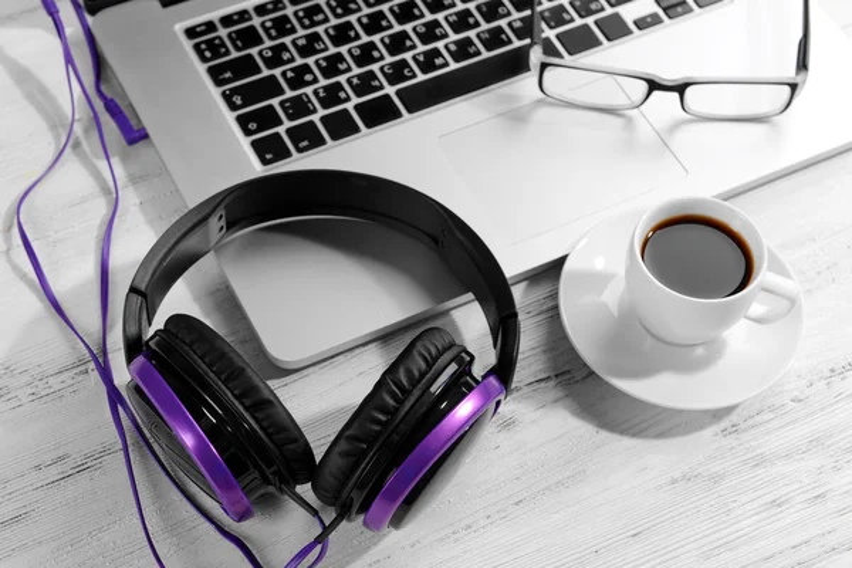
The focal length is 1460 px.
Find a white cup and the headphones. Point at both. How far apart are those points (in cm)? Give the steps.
White cup: pixel (702, 311), depth ≈ 63.3 cm
Headphones: pixel (247, 409), depth ≈ 60.5 cm
Difference across the image ≈ 19.8 cm
Depth difference = 63.3 - 60.5 = 2.8 cm
Straight-line distance = √(difference across the image² + depth difference²) = √(19.8² + 2.8²) = 20.0 cm
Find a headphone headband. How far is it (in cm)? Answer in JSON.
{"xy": [335, 205], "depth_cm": 68.8}
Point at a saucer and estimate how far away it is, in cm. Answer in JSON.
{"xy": [651, 355], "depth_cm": 67.6}
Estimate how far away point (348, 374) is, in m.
0.687
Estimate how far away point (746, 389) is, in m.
0.662
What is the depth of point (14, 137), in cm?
75.7
